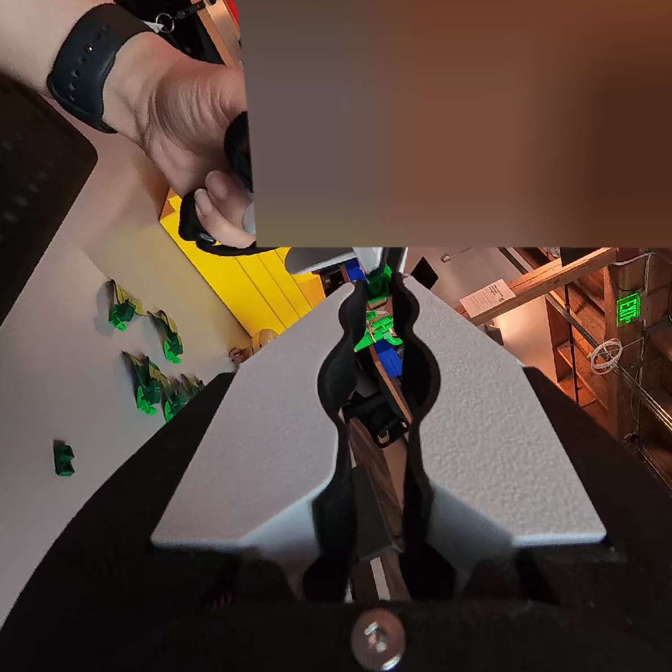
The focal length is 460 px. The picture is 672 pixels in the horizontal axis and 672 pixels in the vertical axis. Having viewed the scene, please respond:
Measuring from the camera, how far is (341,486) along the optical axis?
0.076 metres

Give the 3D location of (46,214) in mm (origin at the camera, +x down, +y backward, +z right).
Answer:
(-82, -323, -187)

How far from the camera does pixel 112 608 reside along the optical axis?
6.1 cm

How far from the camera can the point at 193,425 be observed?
0.086m

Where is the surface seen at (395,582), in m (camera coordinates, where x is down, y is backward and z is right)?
(0.658, -1.243, 0.173)

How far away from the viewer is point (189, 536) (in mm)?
68

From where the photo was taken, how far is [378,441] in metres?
3.467

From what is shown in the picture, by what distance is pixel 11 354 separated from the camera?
27.3 cm

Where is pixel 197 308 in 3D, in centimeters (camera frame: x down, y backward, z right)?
(-3.3, -54.2, -15.1)

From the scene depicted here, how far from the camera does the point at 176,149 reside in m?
0.254

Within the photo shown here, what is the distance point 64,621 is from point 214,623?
0.020 metres

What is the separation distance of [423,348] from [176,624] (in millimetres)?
65

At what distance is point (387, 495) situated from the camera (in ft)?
16.118

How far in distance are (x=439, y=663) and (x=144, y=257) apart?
0.485 metres

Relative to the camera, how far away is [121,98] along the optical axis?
0.865 feet
